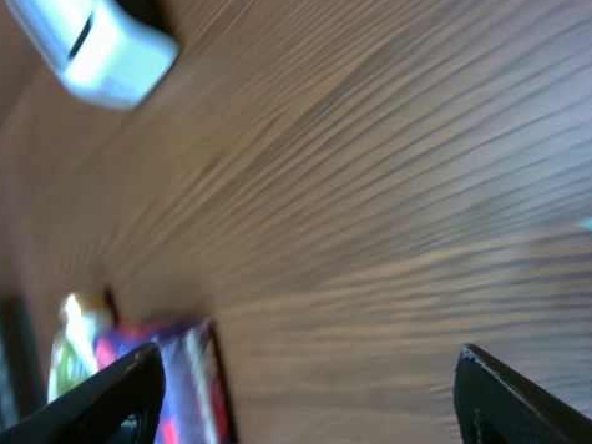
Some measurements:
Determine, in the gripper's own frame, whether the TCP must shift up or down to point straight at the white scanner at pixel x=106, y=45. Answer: Up
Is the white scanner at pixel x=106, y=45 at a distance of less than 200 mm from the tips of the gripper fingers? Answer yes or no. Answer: No
